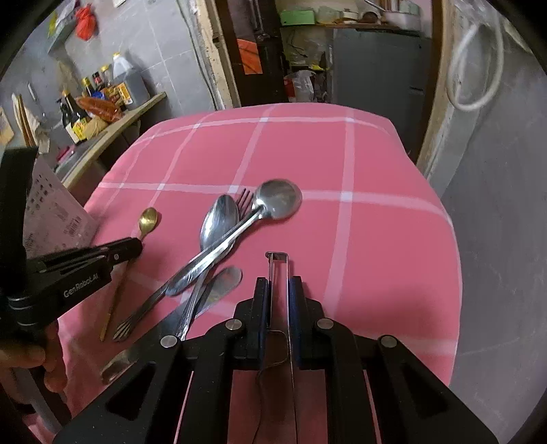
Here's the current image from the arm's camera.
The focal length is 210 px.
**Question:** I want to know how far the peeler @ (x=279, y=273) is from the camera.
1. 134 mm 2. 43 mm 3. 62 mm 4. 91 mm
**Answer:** 1. 134 mm

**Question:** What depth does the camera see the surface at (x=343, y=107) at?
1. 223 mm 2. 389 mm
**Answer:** 1. 223 mm

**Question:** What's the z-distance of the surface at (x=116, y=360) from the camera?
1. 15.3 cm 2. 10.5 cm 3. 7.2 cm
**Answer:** 2. 10.5 cm

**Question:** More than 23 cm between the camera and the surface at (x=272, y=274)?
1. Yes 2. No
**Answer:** 2. No

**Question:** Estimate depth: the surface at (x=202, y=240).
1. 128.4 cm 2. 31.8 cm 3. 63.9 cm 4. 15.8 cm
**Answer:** 4. 15.8 cm

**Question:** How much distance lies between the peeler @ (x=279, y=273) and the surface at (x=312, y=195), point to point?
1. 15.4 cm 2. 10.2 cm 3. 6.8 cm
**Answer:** 3. 6.8 cm

